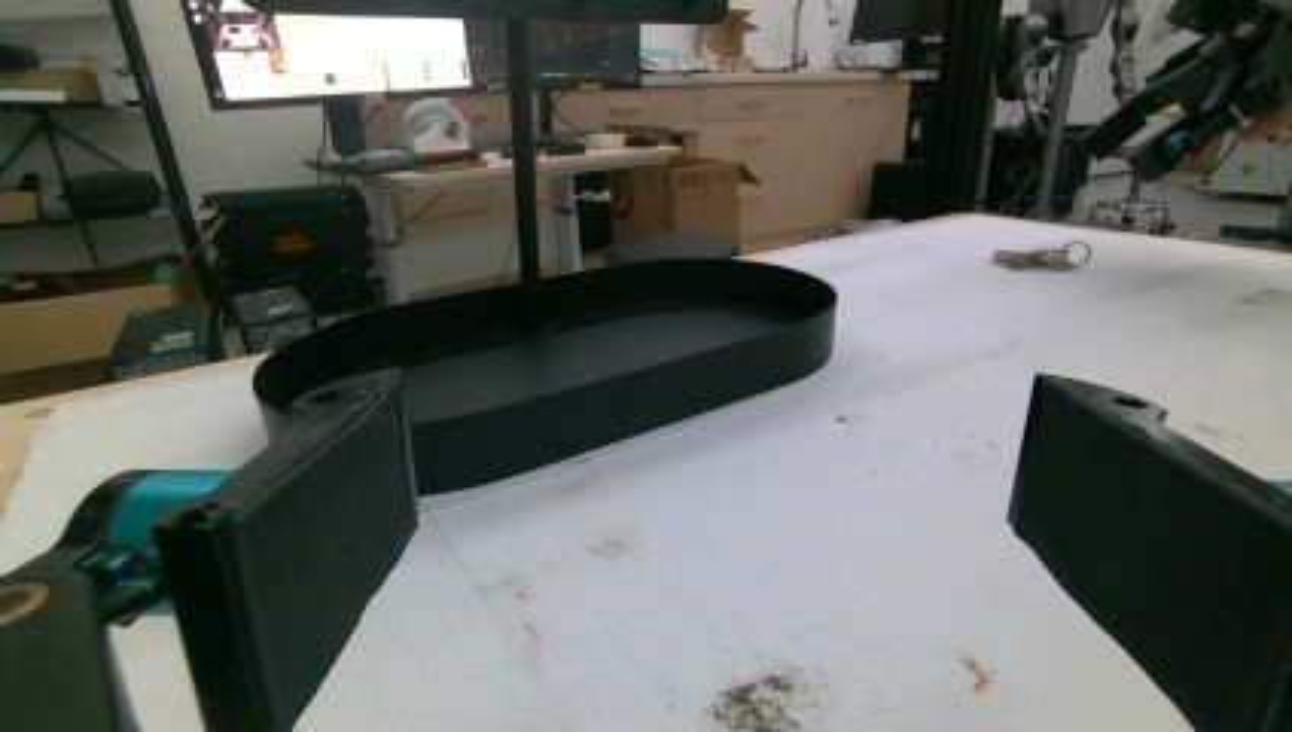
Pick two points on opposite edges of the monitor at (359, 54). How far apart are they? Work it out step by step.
Actual size ≈ 58.2 cm
Edge pixels: (199, 54), (467, 54)
Size in the image = 467 - 199 = 268 px
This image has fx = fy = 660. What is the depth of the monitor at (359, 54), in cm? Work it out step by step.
Depth = focal length · actual size / size in the image = 660 · 58.2 / 268 = 143.3 cm
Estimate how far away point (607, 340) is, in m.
0.392
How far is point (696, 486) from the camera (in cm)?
24.5
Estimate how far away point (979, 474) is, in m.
0.247
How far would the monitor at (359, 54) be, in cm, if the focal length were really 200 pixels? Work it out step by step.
Depth = focal length · actual size / size in the image = 200 · 58.2 / 268 = 43.4 cm
